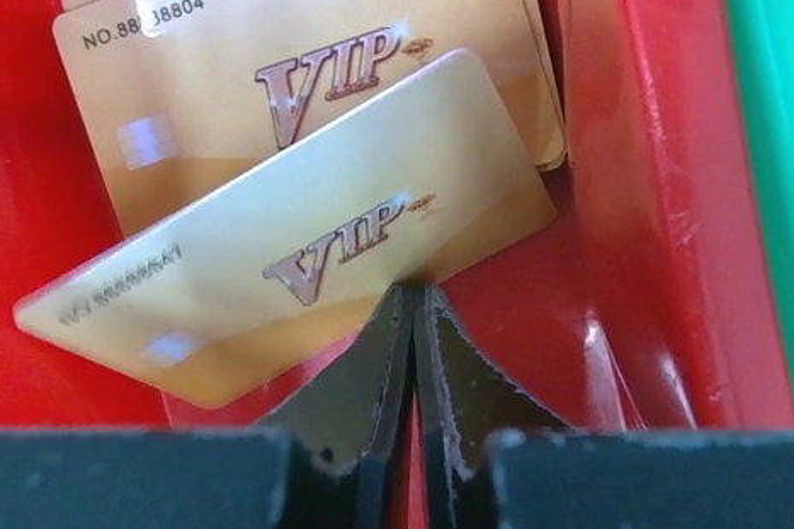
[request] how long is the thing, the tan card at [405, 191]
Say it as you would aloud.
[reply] Eight centimetres
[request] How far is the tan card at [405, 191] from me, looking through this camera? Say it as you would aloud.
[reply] Thirteen centimetres
